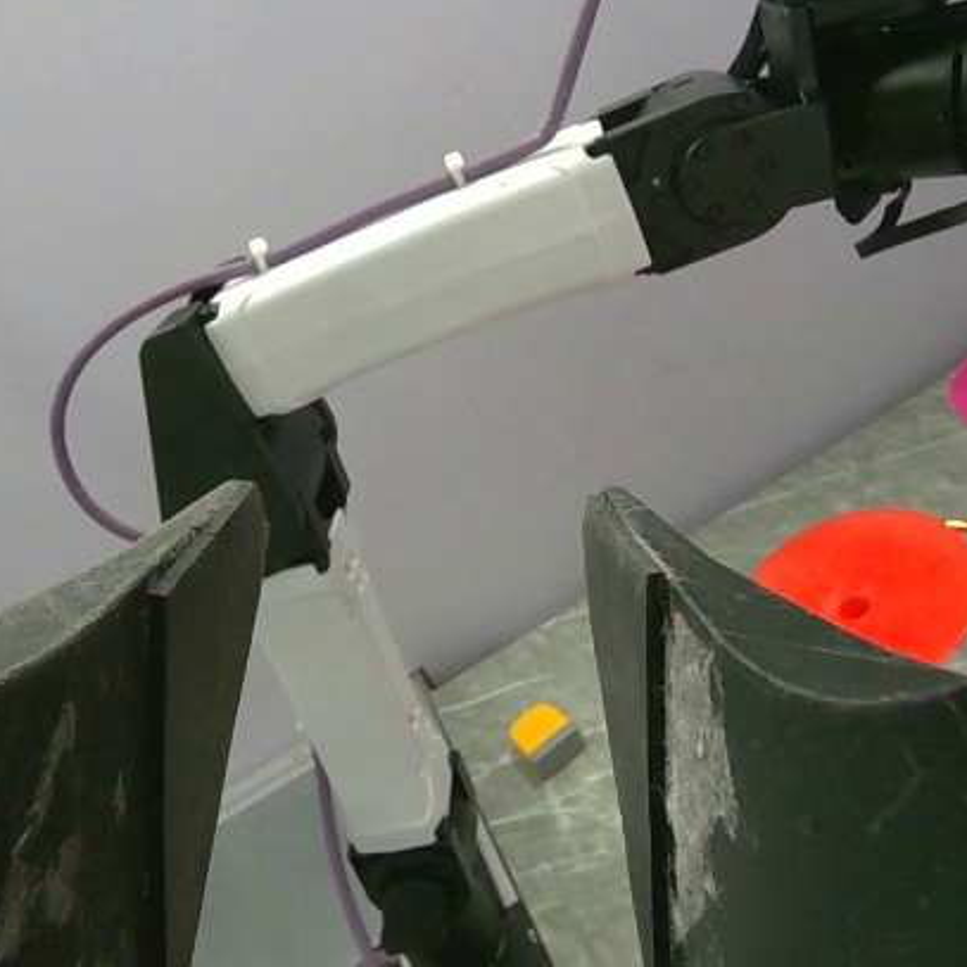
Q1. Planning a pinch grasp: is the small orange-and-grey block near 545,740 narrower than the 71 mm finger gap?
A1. yes

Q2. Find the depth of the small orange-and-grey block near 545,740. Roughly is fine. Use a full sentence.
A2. The camera is separated from the small orange-and-grey block near 545,740 by 712 mm.

